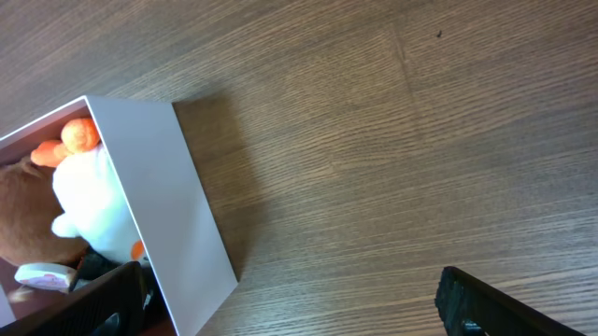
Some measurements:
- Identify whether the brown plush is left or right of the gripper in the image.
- Left.
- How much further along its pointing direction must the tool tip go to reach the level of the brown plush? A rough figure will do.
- Roughly 0.15 metres.
